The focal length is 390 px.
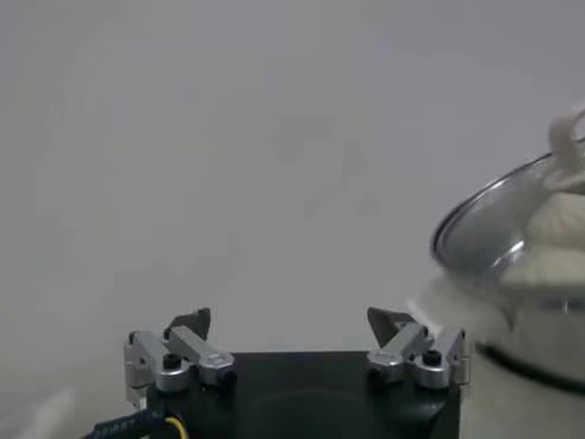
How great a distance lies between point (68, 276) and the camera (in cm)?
57.4

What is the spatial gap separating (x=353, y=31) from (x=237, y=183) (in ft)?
0.88

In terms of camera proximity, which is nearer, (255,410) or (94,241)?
(255,410)

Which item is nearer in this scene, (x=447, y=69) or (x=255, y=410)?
(x=255, y=410)

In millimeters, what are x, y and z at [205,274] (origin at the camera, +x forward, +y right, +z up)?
(587, -132, -84)

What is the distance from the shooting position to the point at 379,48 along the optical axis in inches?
22.19

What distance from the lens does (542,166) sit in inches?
16.25

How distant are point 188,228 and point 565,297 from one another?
475mm

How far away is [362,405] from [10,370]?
66.9 centimetres

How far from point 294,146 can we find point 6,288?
1.606 ft

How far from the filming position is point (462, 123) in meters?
0.59

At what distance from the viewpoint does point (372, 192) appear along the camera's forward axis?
589mm

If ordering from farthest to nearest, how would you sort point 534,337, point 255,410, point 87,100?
point 87,100, point 534,337, point 255,410

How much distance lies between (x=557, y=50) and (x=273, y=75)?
0.41 meters

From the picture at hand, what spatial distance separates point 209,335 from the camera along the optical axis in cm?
59.8

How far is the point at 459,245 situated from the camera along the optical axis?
1.195ft

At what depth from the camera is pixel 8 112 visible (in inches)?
21.30

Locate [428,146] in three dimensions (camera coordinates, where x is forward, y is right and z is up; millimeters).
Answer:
(586, 198, 107)

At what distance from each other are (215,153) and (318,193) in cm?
16.3

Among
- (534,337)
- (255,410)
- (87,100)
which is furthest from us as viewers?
(87,100)

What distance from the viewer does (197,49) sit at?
0.54 m

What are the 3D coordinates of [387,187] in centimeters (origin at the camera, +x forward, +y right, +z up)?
(58.9, 14.0, 4.7)

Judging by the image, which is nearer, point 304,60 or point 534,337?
point 534,337
